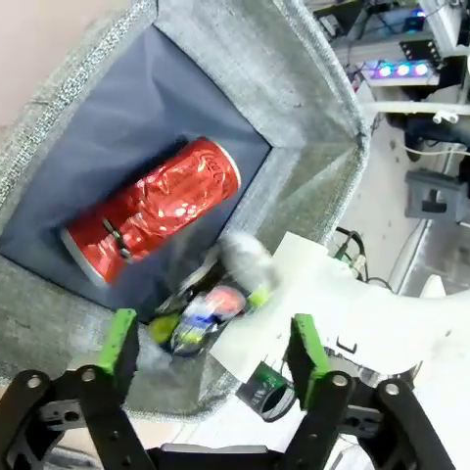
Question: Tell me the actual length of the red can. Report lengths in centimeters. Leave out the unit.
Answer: 12.9

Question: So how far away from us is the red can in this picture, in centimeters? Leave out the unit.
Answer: 23.5

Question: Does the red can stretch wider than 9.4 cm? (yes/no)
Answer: no

